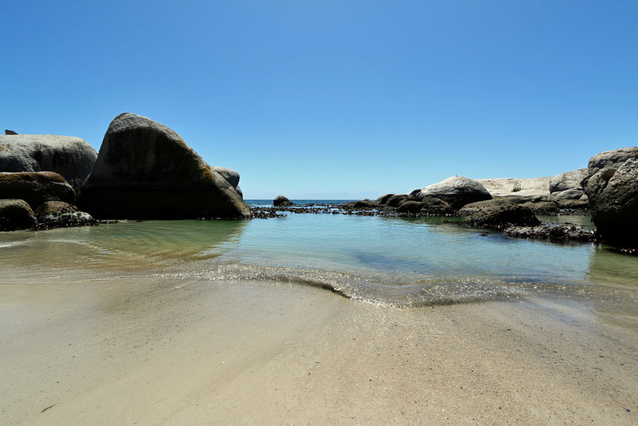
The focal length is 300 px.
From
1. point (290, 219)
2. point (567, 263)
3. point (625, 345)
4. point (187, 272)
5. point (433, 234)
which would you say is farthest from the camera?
point (290, 219)

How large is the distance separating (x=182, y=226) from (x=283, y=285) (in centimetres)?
1041

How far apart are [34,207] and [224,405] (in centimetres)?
1668

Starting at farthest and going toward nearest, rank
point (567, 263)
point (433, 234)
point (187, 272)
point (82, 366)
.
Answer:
1. point (433, 234)
2. point (567, 263)
3. point (187, 272)
4. point (82, 366)

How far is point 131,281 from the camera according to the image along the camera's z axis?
4633 mm

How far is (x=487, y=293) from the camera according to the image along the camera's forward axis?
14.1 feet

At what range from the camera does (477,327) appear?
10.1 ft

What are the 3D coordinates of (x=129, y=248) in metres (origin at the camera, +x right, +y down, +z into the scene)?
(-4.70, 0.88, 7.56)

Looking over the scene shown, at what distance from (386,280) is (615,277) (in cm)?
409

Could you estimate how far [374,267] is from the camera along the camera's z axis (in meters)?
5.87

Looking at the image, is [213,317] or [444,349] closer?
[444,349]

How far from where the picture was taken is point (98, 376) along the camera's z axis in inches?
83.4

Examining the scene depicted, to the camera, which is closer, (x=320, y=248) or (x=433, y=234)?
(x=320, y=248)

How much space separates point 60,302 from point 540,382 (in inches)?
191

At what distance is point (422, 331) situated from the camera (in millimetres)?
2959

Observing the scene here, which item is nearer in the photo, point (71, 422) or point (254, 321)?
point (71, 422)

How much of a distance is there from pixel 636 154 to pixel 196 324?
111ft

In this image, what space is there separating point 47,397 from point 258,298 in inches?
88.3

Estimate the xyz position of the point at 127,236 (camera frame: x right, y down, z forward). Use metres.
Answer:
(-6.18, 0.75, 9.85)

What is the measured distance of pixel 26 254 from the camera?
655 centimetres

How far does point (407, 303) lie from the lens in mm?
3807

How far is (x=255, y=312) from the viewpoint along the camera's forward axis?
3.45m

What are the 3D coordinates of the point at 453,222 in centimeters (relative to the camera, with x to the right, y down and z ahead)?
(774, 56, 1750)
